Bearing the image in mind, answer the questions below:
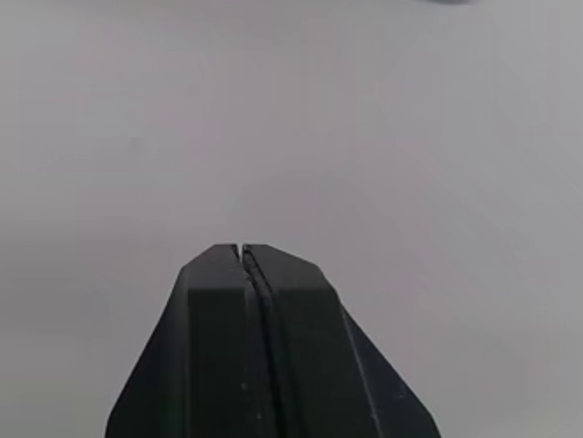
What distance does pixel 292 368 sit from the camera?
0.067 meters

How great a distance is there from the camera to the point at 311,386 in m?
0.066

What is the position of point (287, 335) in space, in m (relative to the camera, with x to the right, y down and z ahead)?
(-0.001, 0.012, 0.071)

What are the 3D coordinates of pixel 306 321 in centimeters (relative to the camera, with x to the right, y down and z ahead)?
(0.1, 1.1, 7.3)

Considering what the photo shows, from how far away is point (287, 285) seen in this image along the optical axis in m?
0.078

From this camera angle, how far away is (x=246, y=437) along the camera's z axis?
0.198 ft

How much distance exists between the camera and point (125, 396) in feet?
0.219

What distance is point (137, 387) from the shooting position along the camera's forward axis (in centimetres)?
6.7

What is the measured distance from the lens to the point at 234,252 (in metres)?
0.089

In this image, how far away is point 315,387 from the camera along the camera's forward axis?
2.59 inches

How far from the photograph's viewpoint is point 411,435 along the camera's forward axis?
66 millimetres
